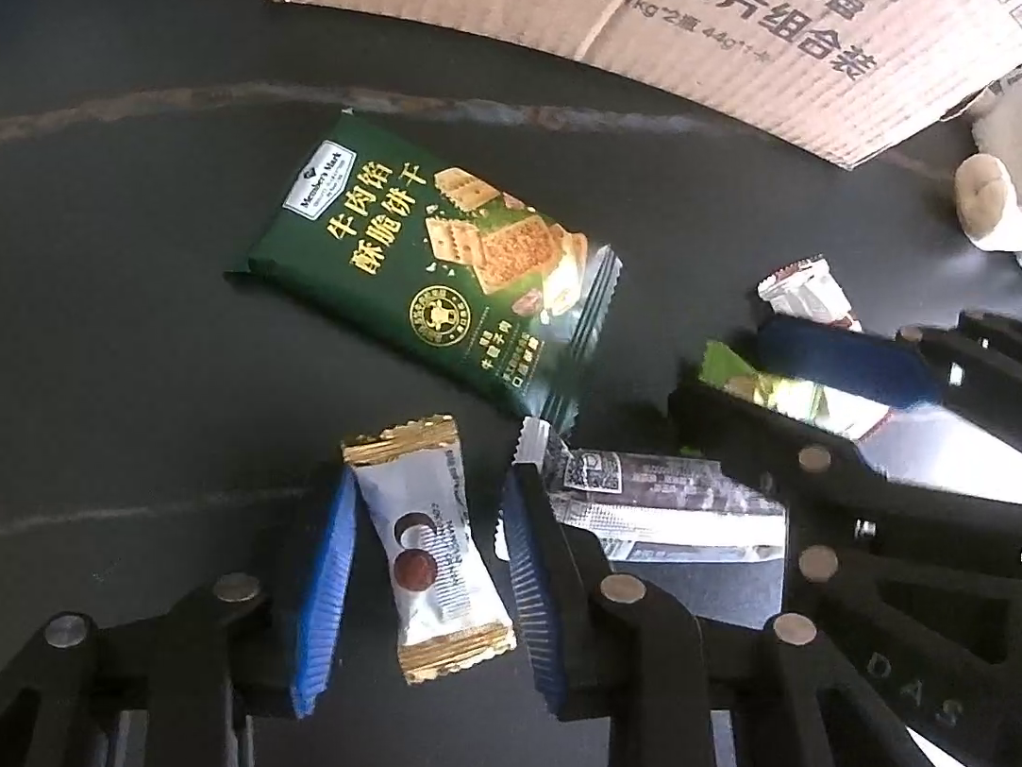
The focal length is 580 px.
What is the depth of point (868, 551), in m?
0.075
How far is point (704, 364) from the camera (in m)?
0.145
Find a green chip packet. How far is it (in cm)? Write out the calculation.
Position in the image: (385, 235)
Edges: (291, 186), (595, 347)
Size in the image = √((595 - 291)² + (347 - 186)²) = 344 px
Actual size ≈ 8.5 cm
Distance from the camera = focal length × actual size / size in the image = 580 × 8.5 / 344 = 14.3 cm
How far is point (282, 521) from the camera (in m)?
0.124
